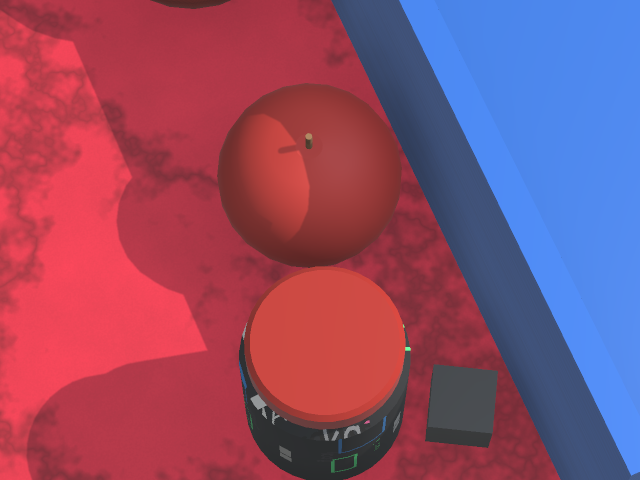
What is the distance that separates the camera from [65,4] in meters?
0.919

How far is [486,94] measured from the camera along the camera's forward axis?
2.962 ft

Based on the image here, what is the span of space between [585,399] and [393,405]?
0.234 ft

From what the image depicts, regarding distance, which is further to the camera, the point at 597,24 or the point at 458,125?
the point at 597,24

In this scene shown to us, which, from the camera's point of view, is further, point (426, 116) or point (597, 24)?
point (597, 24)

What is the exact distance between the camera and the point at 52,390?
0.868 metres

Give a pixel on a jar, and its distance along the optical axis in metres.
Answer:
(324, 373), 0.771 metres

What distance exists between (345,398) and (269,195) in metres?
0.098

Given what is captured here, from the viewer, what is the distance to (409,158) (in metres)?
0.892

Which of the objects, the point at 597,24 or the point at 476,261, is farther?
the point at 597,24

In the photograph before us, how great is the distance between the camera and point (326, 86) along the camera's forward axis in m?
0.853

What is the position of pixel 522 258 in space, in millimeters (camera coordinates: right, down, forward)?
(69, 6, 763)

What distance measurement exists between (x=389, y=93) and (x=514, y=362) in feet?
0.385

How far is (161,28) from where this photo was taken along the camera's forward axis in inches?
36.04

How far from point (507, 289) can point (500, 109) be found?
116 mm

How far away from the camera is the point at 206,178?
89.5cm

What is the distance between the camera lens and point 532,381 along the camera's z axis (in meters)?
0.832

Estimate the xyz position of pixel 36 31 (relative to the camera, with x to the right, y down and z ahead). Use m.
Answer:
(-0.116, -0.085, 0.915)
